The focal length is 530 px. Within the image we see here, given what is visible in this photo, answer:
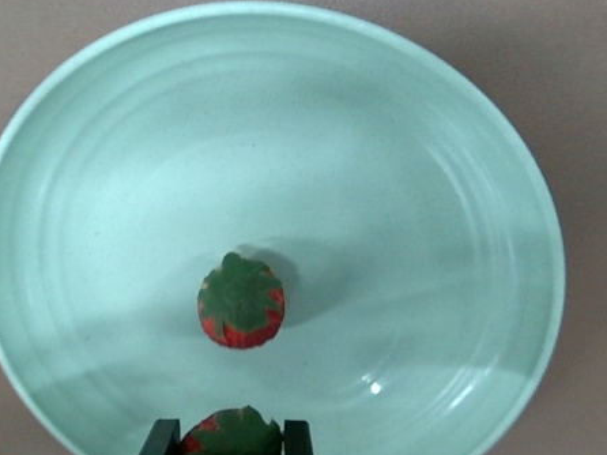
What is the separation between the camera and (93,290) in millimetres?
199

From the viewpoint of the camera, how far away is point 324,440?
21.8 centimetres

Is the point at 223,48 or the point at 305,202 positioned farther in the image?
the point at 305,202

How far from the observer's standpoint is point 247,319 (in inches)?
6.68

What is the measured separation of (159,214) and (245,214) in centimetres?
3.1

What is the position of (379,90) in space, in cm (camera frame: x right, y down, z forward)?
(2.3, -4.2, 16.6)

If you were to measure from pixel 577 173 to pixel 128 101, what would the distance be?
0.493 ft

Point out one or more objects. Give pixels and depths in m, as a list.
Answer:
- plate [95, 150]: 0.176 m

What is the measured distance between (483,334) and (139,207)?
0.433 ft

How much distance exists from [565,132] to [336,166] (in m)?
0.07

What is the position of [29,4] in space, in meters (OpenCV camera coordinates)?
(-0.089, -0.072, 0.167)

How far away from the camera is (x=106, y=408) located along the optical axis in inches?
8.16

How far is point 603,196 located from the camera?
186mm

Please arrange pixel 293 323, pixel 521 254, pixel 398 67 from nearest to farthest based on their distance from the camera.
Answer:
1. pixel 398 67
2. pixel 521 254
3. pixel 293 323

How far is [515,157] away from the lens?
0.16 metres

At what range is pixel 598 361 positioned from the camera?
0.689ft

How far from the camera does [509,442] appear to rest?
22.5 centimetres

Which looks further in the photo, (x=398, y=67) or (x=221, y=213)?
(x=221, y=213)
